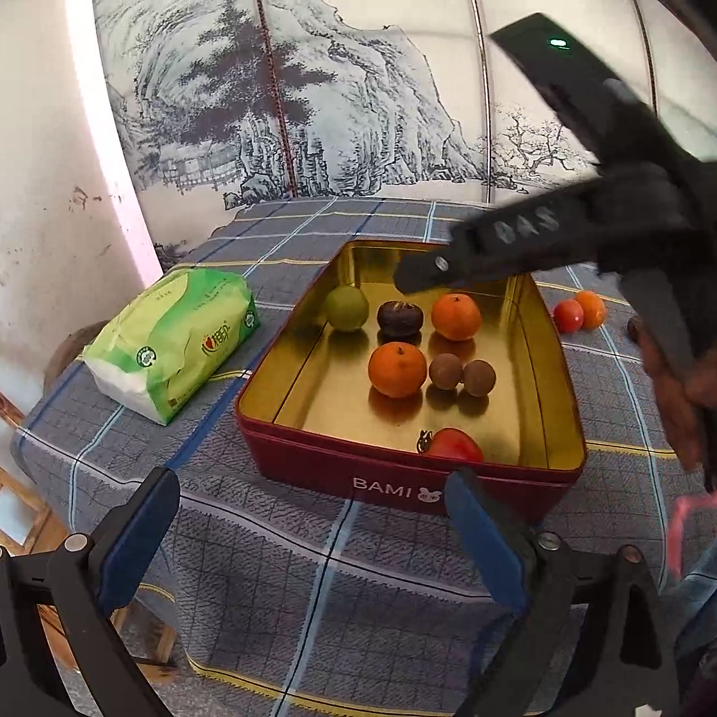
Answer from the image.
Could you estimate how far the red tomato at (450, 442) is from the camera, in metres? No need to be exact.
That's 0.16 metres.
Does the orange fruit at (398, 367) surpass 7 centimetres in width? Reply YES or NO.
NO
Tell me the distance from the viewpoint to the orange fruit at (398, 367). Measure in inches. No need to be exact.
It's roughly 8 inches from the lens.
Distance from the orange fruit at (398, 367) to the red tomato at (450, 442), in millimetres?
Best guess: 64 millimetres.
